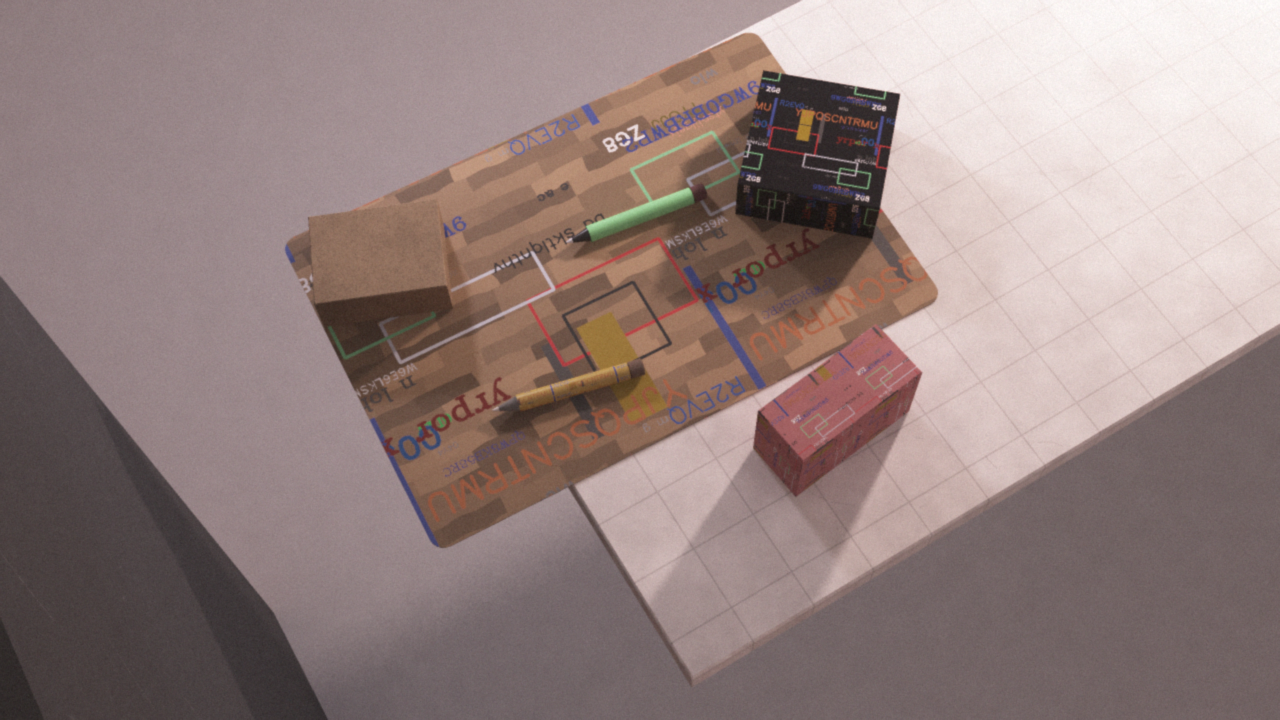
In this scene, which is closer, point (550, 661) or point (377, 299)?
point (377, 299)

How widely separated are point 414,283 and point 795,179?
33.9cm

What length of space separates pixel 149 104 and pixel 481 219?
3.941 ft

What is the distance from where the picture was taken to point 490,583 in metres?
2.048

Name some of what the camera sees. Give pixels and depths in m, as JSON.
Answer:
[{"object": "box", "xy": [379, 263], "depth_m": 1.322}]

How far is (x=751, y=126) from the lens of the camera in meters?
1.364

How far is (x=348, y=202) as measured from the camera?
7.563ft

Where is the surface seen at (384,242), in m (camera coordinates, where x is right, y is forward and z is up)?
(-0.219, 1.331, 0.101)

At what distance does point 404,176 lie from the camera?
2.323 metres

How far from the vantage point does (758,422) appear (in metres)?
1.237

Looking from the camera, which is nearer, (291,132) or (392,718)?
(392,718)

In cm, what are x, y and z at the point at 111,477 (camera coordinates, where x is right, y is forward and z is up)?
(-41.2, 121.0, -9.2)

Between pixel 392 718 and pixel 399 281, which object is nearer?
pixel 399 281

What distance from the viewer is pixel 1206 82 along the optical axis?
1.441 meters

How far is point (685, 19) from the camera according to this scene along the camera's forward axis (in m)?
2.439

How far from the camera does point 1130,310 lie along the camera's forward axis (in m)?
1.340

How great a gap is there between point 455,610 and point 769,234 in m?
0.867

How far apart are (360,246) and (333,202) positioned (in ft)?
3.311
